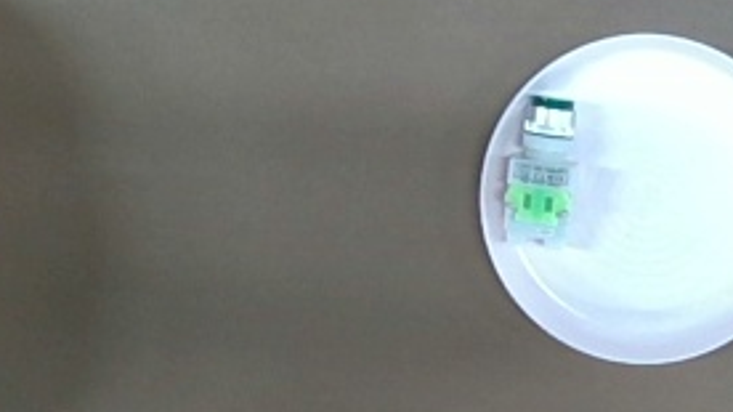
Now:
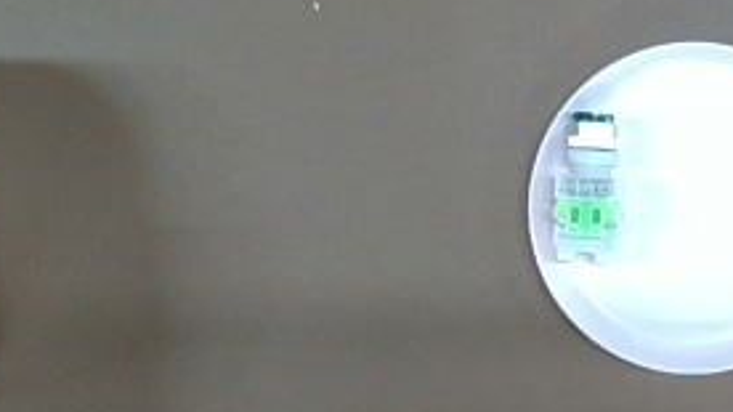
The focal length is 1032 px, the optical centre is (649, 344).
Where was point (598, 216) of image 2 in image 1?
[551, 205]
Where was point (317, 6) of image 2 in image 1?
out of view
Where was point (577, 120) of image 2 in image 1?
[535, 105]
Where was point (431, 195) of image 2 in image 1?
[382, 164]
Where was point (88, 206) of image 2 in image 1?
[22, 145]
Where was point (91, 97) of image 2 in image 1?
[25, 31]
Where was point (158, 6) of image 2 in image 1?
out of view
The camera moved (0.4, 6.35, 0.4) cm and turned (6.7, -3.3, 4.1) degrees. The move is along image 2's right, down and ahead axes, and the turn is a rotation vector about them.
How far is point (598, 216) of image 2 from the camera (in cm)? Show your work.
In image 1: (551, 205)
Lens distortion: small
With the camera's turn undone = (551, 205) rotated by (-6.7, 3.3, -4.1) degrees = (606, 332)
Parallax in y = 332 - 216 = 116 px
Pixels from centre = 332 - 344 = -12 px
Depth = (focal length * move down - pixels from centre * move ahead) / parallax = (1032 * 6.35 - (-12) * 0.4) / 116 = (6553.2 - (-4.8)) / 116 = 6558 / 116 = 56.5 cm
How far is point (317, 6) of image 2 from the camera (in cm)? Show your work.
In image 1: out of view, so can't triangulate
Estimated depth ~ 58.5 cm
